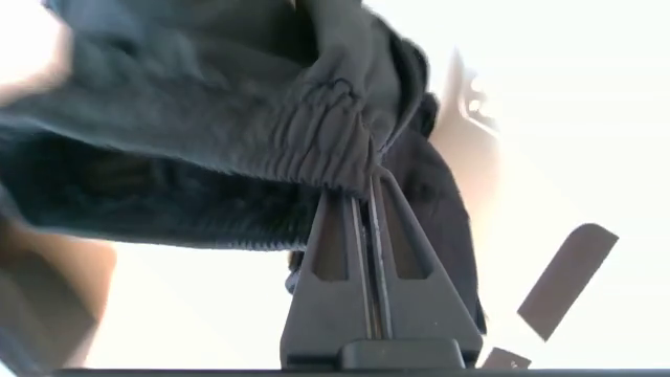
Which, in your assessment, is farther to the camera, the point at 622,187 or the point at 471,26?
the point at 471,26

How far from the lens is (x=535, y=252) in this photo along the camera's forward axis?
33.7 centimetres

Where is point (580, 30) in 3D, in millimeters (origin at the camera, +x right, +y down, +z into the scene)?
(249, -158, 343)

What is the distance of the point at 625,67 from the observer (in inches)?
12.30

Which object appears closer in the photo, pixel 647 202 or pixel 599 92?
pixel 647 202

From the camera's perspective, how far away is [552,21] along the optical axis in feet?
1.209

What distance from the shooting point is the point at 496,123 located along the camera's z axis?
46.8 centimetres

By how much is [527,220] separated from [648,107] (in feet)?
0.467

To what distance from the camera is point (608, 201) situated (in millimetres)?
310

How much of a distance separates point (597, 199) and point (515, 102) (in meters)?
0.176

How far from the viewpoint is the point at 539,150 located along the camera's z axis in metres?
0.393

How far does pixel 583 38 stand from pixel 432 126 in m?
0.232

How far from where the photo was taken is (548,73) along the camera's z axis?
0.395 m

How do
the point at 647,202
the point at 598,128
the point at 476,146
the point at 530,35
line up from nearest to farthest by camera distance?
the point at 647,202
the point at 598,128
the point at 530,35
the point at 476,146

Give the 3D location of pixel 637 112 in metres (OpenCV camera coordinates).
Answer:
(0.273, -0.067, 0.306)

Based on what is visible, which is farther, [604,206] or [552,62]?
[552,62]

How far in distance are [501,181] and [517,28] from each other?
0.190m

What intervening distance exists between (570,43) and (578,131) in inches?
3.70

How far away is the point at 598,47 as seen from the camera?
1.087 ft

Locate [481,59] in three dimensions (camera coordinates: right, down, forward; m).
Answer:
(0.220, -0.191, 0.507)

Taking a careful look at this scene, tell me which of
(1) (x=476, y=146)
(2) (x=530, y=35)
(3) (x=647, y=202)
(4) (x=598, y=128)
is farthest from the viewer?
(1) (x=476, y=146)

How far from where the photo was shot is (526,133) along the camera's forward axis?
0.419 metres

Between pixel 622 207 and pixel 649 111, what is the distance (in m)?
0.087
